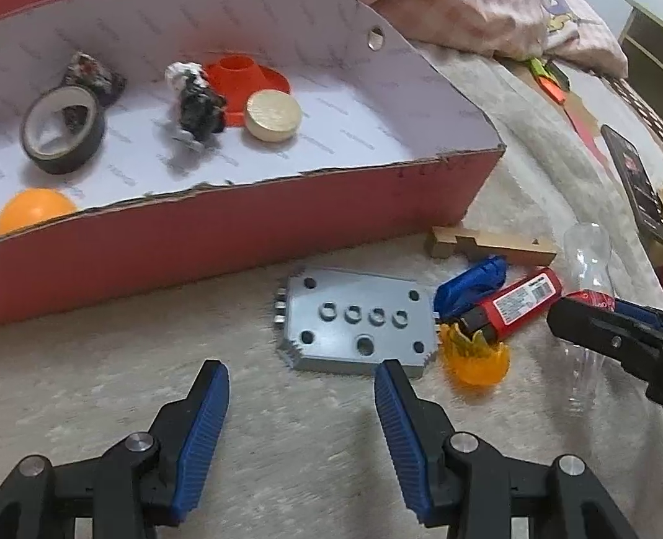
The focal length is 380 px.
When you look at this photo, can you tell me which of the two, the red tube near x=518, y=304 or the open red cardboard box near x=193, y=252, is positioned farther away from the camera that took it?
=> The red tube
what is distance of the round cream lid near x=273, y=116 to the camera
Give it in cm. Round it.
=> Around 19 centimetres
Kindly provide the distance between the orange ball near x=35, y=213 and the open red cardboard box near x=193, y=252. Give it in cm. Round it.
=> Around 6 centimetres
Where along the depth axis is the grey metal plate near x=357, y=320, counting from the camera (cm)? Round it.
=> Around 15 centimetres
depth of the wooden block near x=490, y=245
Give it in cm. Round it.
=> Around 18 centimetres
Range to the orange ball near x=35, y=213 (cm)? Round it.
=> Around 11 centimetres
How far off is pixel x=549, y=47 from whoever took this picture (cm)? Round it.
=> Around 49 centimetres
